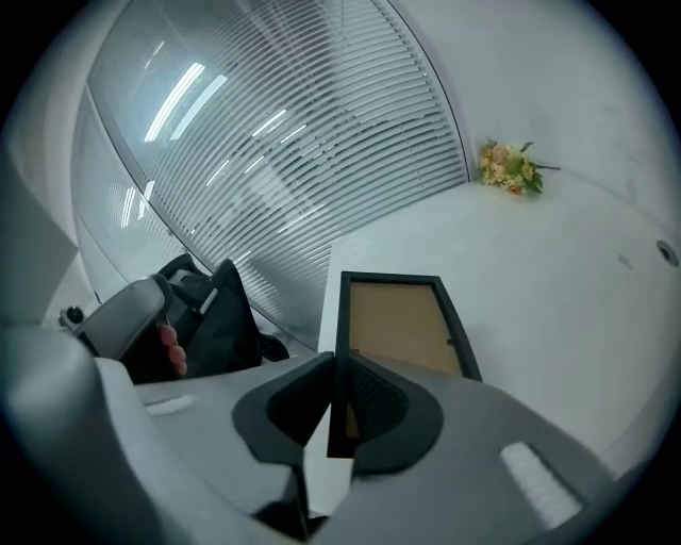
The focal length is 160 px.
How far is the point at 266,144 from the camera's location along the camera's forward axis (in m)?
0.386

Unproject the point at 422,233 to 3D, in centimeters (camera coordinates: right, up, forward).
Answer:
(19.8, 9.2, 35.9)

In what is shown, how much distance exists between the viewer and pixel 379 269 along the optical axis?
356mm

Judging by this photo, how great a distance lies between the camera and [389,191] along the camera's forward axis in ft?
1.537

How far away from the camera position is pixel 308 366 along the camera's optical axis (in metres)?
0.082

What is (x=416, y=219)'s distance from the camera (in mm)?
409

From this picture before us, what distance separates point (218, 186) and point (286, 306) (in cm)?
61.9

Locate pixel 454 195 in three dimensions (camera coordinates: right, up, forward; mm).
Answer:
(339, 228, 394)

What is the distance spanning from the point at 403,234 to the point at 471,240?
0.165 metres

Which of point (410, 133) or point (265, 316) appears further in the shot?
point (265, 316)

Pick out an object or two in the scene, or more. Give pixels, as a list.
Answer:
- white table (564, 276)

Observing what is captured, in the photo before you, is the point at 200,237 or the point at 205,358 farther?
the point at 200,237

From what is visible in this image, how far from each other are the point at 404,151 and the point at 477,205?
0.261 metres

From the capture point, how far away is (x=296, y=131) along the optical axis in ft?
1.218

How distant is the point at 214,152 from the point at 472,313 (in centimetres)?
78.3

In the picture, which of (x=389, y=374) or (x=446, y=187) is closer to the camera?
(x=389, y=374)

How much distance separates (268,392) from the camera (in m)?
0.053

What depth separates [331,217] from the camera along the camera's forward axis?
0.529 meters
